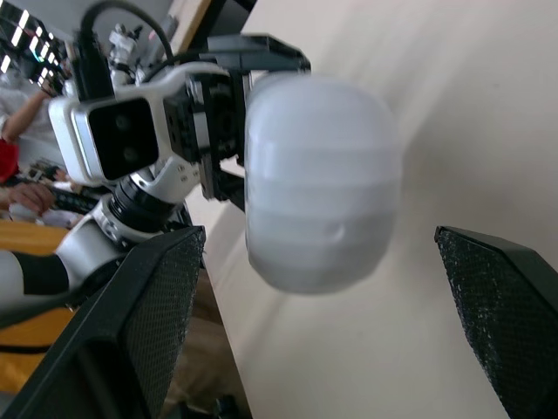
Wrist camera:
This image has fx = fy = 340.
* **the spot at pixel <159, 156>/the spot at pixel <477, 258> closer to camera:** the spot at pixel <477, 258>
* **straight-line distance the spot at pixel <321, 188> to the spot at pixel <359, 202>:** 11mm
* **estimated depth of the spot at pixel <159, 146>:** 191mm
